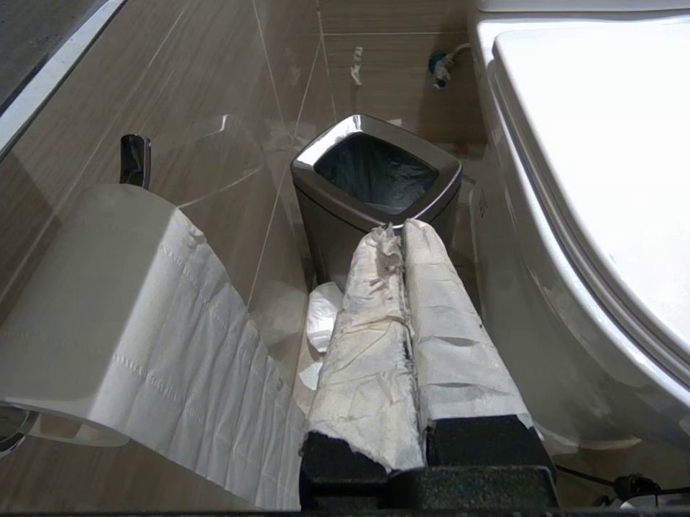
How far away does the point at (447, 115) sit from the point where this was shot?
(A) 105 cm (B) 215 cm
(A) 105 cm
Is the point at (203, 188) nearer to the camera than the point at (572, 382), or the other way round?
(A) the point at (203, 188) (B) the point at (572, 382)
(A) the point at (203, 188)
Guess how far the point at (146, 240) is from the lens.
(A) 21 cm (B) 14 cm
(A) 21 cm
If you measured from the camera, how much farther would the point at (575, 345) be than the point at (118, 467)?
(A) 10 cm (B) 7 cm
(A) 10 cm
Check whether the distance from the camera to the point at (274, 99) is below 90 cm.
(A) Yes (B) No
(A) Yes
